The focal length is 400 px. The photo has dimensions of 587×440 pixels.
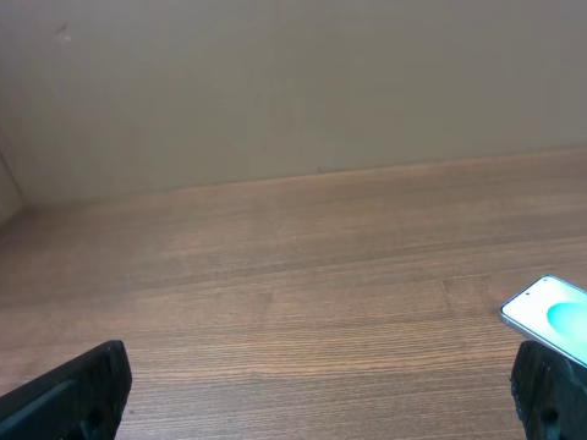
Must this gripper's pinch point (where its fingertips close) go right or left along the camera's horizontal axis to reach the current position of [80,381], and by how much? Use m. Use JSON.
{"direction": "left", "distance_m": 0.048}

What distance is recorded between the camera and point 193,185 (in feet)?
2.167

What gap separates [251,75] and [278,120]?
0.073 metres

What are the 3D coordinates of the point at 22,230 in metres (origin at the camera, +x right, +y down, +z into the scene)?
(-0.404, 0.016, 0.624)

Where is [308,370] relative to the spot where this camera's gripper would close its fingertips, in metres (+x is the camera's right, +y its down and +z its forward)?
(0.005, 0.082, 0.208)

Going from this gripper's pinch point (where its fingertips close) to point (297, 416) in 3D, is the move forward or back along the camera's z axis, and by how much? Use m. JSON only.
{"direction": "forward", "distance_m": 0.175}

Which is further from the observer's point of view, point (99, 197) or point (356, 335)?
point (99, 197)

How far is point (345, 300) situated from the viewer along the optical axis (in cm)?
36.4

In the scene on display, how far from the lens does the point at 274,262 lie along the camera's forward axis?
43.9 centimetres

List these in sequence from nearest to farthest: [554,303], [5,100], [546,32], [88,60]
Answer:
[554,303] < [546,32] < [88,60] < [5,100]

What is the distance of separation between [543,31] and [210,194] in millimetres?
519

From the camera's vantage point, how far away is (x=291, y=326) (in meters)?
0.347

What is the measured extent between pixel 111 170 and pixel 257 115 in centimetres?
25.8

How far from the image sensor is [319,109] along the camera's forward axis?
57.8 centimetres

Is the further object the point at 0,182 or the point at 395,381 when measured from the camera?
the point at 0,182

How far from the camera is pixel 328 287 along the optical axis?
38.4cm

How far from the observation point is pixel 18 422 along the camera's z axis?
0.214 feet

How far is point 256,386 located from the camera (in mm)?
298

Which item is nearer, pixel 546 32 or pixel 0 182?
pixel 546 32

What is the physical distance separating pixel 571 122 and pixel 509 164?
11.6 cm

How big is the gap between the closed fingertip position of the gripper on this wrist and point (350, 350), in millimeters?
230

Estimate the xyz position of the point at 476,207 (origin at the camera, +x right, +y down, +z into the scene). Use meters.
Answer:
(0.223, -0.016, 0.466)

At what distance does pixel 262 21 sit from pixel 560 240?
0.447 meters

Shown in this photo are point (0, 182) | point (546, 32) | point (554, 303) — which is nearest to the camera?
point (554, 303)

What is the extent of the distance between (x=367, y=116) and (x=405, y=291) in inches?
12.13

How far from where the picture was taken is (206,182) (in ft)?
2.152

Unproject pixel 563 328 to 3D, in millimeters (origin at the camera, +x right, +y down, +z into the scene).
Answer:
(205, 83, 284)
